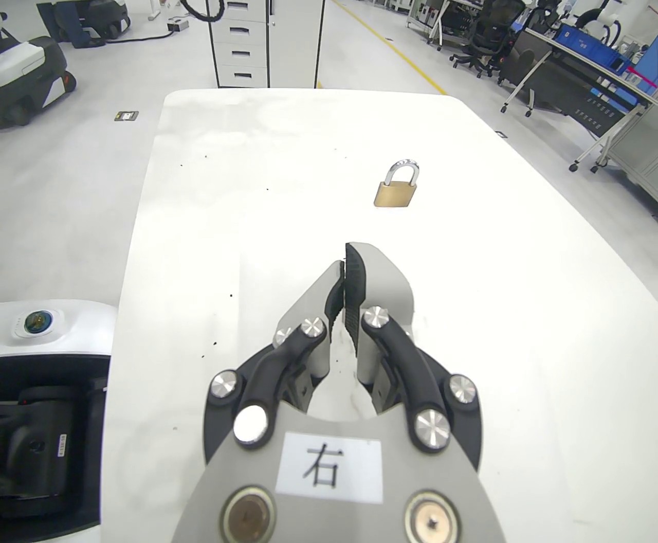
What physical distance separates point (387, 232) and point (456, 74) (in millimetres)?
4046

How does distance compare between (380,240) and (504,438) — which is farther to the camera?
(380,240)

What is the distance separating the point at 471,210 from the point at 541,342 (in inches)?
6.96

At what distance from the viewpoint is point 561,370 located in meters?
0.212

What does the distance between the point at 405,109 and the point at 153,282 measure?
50.5 cm

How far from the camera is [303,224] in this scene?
10.70 inches

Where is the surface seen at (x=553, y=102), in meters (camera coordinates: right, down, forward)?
(2.140, -1.553, 2.316)

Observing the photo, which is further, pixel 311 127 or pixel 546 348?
pixel 311 127

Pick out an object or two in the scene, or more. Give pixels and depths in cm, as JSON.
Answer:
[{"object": "padlock", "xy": [395, 193], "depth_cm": 29.1}]

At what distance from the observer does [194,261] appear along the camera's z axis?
8.97 inches

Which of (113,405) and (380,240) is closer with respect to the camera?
(113,405)

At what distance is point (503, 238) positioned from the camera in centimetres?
30.3

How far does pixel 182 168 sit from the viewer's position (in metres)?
0.301

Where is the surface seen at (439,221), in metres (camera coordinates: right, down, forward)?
(0.126, -0.045, 0.304)

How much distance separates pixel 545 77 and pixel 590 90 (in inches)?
20.15

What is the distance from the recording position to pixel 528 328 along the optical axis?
23.3 cm

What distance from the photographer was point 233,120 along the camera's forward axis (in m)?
0.378

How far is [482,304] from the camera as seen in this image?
24.2 cm
